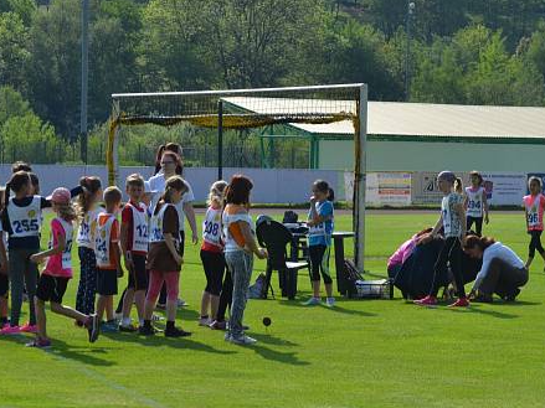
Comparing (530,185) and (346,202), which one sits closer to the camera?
(530,185)

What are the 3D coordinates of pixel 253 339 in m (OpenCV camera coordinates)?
(-0.21, 1.49, 17.69)

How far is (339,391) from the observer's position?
45.4 feet

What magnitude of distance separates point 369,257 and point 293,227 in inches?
343

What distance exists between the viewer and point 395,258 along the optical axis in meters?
24.2

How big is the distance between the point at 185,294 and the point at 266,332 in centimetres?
534

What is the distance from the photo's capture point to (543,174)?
240 ft

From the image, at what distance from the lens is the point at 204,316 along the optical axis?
63.4ft

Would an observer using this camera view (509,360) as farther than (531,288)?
No

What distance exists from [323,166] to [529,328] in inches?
2120

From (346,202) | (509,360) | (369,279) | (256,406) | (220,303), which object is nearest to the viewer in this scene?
(256,406)

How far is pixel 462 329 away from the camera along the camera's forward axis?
63.7 feet

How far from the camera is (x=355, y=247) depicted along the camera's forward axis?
25885 mm

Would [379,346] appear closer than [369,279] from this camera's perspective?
Yes

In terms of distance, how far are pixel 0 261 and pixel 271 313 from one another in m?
4.39

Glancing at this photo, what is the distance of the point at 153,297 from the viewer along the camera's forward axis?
18087 millimetres

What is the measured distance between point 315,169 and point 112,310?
52640 mm

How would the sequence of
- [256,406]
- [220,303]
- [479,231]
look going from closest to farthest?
[256,406]
[220,303]
[479,231]

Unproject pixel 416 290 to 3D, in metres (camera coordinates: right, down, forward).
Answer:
(2.11, 1.27, 23.38)

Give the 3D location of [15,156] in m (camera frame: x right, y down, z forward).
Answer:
(-11.60, -2.13, 72.76)

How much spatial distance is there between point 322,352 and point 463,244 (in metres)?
6.51

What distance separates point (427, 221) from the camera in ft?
174

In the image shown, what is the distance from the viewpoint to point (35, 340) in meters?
16.9
